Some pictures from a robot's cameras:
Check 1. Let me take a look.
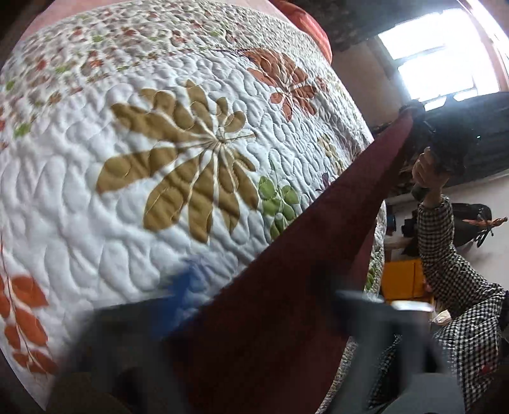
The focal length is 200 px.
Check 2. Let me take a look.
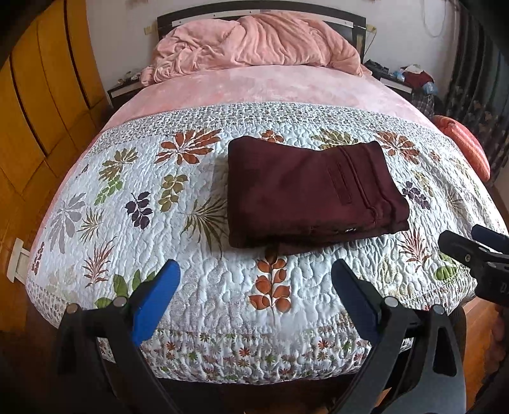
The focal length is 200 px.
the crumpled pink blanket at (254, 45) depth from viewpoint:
36.0 inches
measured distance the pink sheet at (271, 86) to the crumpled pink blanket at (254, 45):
21.6 inches
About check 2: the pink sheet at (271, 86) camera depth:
28.5 inches
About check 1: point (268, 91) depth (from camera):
9.7 inches
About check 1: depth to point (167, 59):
5.6 inches
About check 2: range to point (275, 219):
9.9 inches
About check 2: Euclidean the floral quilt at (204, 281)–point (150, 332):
8.2 inches
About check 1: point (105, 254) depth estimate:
3.6 inches
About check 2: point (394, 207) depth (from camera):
9.8 inches
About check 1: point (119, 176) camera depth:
4.2 inches
